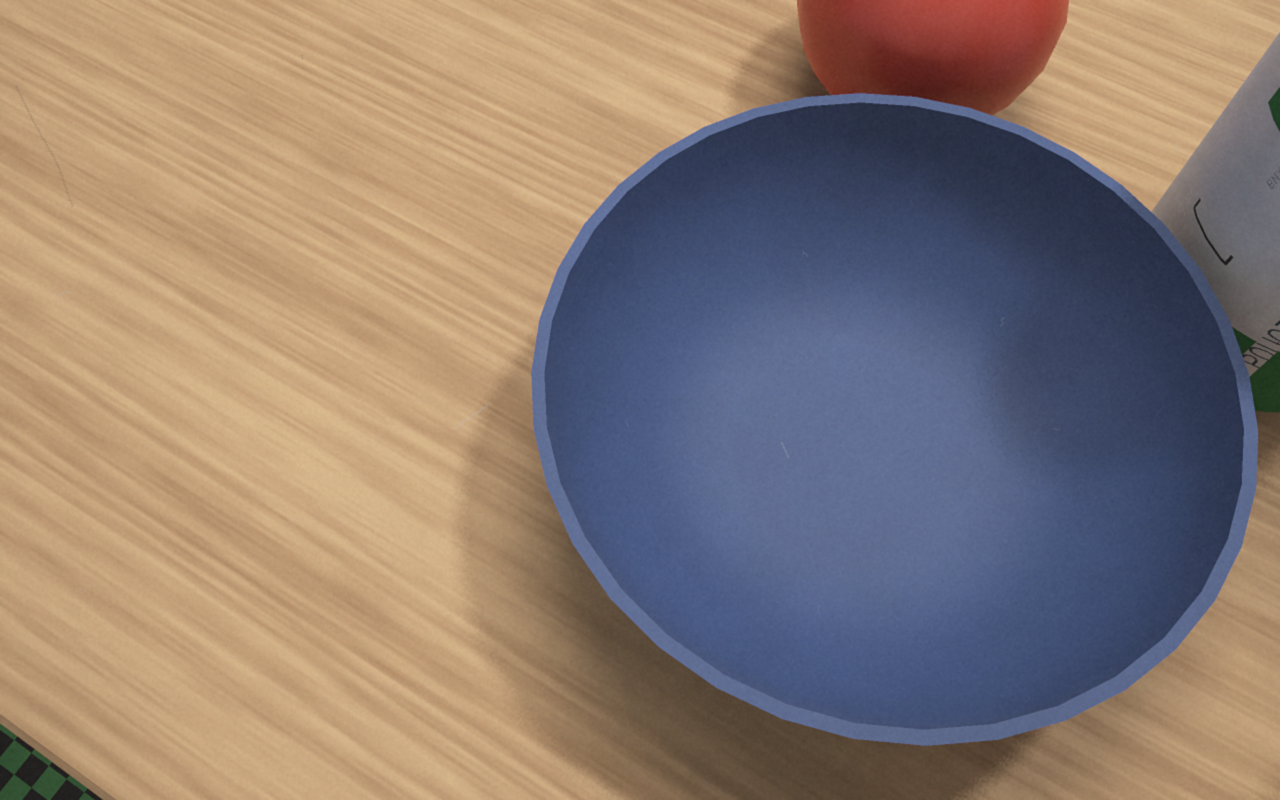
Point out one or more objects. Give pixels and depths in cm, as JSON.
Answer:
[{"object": "bowl", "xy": [894, 419], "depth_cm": 28.9}]

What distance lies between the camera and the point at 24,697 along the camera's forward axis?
0.264 metres

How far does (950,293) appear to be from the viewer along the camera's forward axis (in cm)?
29.7

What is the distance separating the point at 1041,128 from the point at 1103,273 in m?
0.081

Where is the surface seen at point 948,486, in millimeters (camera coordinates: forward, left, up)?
(280, -81, -23)

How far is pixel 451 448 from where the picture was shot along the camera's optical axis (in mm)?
291

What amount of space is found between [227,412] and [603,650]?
12.4cm

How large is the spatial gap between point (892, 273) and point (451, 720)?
167 mm

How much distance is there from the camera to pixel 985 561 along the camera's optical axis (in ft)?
0.887

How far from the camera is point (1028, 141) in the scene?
0.271m

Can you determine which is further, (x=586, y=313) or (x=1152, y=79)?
(x=1152, y=79)

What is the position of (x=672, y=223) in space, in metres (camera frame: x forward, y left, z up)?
(0.283, -0.009, 0.046)

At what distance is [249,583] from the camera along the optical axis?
10.85 inches

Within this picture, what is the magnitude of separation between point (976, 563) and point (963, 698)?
4.6cm

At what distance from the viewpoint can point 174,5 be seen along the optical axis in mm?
361

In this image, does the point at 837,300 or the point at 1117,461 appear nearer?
the point at 1117,461

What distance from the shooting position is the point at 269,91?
1.132ft

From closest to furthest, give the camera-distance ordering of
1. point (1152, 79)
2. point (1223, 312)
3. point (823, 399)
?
point (1223, 312)
point (823, 399)
point (1152, 79)
